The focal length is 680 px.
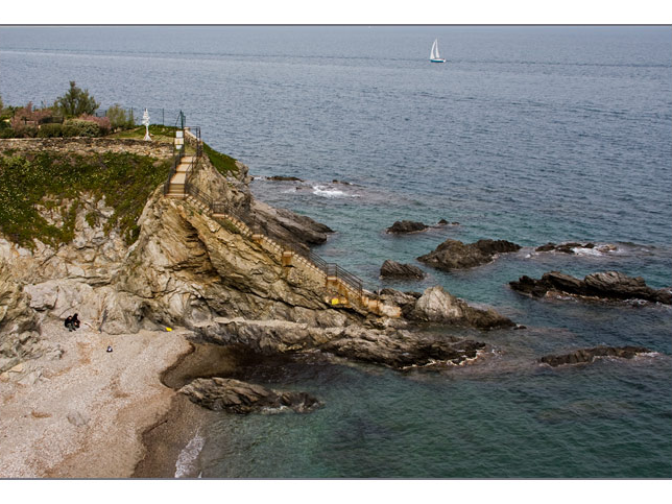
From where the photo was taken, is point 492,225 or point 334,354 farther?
point 492,225

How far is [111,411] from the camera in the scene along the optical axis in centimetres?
3950

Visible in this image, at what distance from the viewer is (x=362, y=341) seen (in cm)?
4748

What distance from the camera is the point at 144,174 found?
2121 inches

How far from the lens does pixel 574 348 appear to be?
48329 mm

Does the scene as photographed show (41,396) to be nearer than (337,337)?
Yes

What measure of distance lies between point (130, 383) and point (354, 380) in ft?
46.5

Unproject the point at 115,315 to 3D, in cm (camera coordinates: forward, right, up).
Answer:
(4762, -1555, -449)

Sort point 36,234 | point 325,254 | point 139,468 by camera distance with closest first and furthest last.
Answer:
point 139,468 < point 36,234 < point 325,254

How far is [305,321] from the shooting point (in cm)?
4986

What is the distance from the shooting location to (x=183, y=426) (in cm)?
3902

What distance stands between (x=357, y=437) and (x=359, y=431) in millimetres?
640

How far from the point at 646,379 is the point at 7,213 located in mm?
46081

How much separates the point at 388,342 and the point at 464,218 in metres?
35.6

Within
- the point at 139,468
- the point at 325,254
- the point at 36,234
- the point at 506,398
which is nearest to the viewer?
the point at 139,468

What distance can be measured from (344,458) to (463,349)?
14.8m

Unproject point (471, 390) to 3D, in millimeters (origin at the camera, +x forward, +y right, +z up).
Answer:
(42884, 8552, -8785)

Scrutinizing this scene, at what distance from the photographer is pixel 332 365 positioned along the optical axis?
46218mm

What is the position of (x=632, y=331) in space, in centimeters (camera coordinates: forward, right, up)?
(5073, 2220, -593)

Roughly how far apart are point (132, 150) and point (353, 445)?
1250 inches

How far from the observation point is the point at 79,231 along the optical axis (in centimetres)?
5144

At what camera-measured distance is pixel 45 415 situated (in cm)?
3811

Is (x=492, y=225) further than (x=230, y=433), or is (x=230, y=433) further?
(x=492, y=225)
